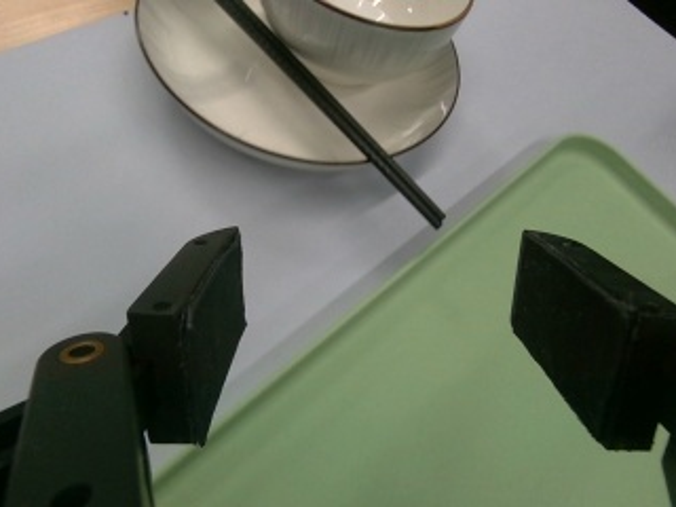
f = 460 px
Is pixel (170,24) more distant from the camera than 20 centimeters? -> yes
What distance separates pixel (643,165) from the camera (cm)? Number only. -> 32.3
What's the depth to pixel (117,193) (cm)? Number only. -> 21.8
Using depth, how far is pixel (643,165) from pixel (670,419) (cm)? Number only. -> 31.2
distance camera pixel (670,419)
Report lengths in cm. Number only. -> 7.1
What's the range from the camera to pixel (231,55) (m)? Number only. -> 0.264
